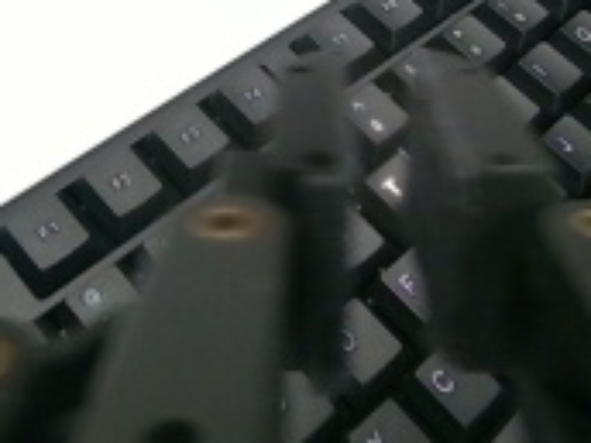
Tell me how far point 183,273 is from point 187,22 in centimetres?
15.4

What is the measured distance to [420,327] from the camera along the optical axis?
15.5 cm

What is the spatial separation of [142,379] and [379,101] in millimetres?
128

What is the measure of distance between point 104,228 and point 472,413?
0.279ft

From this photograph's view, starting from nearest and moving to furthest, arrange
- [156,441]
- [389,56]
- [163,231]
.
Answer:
[156,441], [163,231], [389,56]

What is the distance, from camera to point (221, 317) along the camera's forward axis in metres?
0.070

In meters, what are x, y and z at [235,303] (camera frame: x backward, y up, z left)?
(-0.071, -0.008, 0.006)

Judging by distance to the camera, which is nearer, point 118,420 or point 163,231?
point 118,420

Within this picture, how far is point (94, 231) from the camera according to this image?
16.1 centimetres

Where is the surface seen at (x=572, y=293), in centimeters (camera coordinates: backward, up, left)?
(-7.3, -0.7, -2.7)

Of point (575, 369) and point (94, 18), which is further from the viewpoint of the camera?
point (94, 18)

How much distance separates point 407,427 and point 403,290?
0.028 meters

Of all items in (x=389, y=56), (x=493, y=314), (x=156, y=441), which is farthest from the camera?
(x=389, y=56)

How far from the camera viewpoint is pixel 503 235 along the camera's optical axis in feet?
0.286

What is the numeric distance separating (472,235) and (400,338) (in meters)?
0.071

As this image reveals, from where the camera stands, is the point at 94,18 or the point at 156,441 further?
the point at 94,18

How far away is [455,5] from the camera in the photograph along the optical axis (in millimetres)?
201

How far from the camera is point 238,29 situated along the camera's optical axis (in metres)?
0.215

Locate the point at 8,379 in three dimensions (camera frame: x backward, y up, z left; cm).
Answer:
(-6.5, -1.3, 2.4)

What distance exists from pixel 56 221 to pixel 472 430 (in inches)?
3.72

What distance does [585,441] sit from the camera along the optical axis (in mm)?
72

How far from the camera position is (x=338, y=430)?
146 millimetres

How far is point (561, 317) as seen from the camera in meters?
0.076
